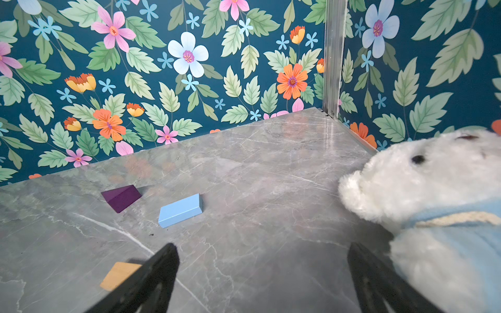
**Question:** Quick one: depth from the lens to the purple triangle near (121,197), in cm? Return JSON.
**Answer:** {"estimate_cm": 30.5}

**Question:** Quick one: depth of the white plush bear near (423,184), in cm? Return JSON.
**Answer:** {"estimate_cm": 12.9}

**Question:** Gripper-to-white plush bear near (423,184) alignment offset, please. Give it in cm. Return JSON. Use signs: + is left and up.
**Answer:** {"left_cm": -12.0, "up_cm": 1.2}

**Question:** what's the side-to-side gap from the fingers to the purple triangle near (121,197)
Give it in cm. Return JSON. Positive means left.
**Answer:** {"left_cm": 23.4}

